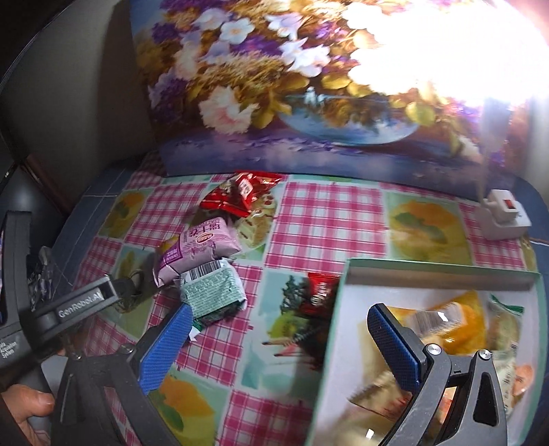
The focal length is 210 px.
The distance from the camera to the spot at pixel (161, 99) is 236 mm.
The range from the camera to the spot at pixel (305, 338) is 171 mm.
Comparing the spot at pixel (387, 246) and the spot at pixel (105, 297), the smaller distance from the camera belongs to the spot at pixel (105, 297).
